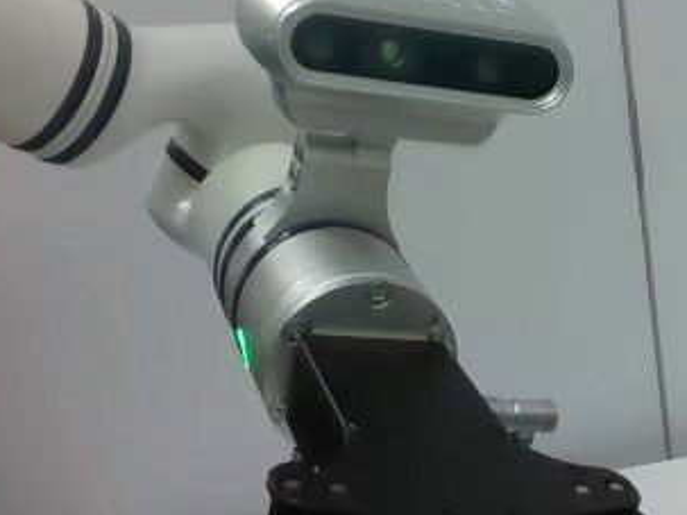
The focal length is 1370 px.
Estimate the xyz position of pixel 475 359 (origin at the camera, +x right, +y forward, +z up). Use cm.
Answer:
(7.8, 81.3, -6.1)

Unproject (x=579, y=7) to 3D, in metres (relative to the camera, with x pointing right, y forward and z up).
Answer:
(0.137, 0.792, 0.146)

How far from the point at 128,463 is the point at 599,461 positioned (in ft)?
0.91

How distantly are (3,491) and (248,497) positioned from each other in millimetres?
135

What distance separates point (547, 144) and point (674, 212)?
0.291 feet

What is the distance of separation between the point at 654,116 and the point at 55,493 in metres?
0.41

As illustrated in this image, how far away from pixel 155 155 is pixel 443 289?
182mm

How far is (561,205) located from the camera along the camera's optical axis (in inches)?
31.81

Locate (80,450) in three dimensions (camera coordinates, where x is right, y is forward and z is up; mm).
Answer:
(-148, 805, -109)

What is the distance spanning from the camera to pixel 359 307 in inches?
15.45

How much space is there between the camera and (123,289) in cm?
79.8

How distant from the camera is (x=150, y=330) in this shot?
800 millimetres

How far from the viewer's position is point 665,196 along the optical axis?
810 millimetres

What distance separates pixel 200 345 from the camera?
80.2 cm

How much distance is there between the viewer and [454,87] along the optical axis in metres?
0.38

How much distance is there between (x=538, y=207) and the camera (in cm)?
80.7

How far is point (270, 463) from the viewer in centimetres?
80.7

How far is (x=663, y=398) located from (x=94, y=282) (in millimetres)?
343
